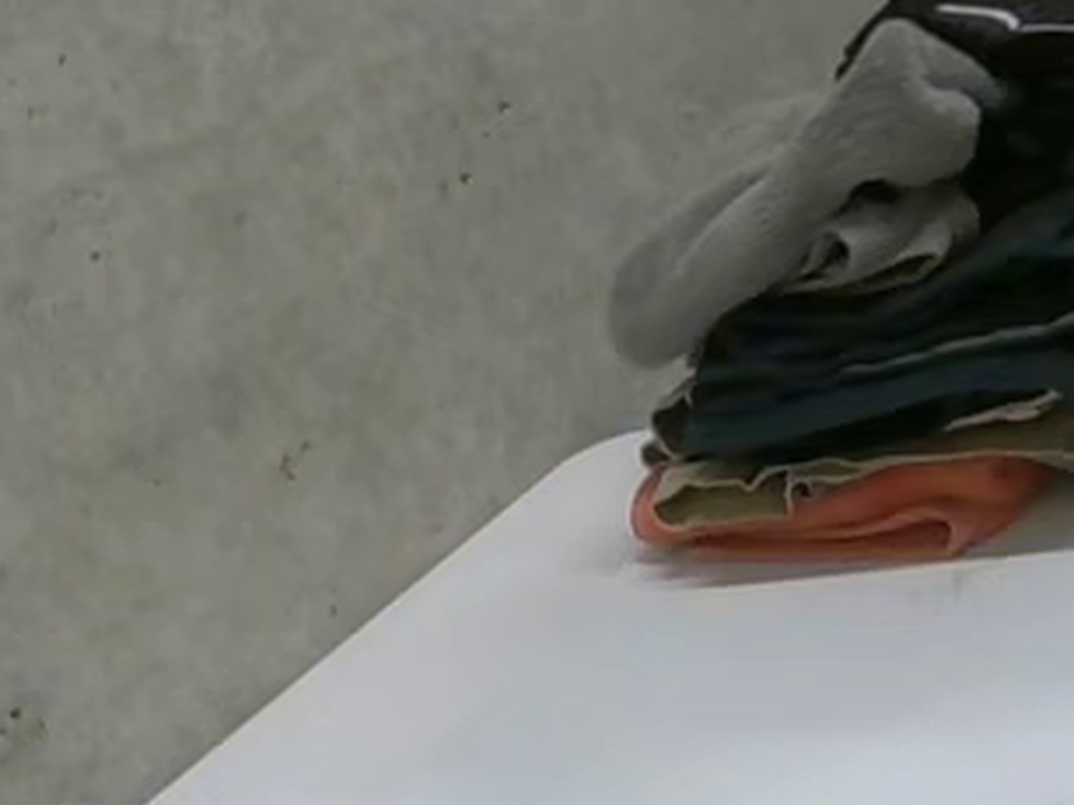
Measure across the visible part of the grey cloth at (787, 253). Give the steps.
Real span ≈ 18.8 cm
Edges: (670, 360), (987, 73)
Apparent span = √((987 − 670)² + (360 − 73)²) = 428 px
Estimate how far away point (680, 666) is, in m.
0.588
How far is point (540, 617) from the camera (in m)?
0.705
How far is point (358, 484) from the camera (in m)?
0.839
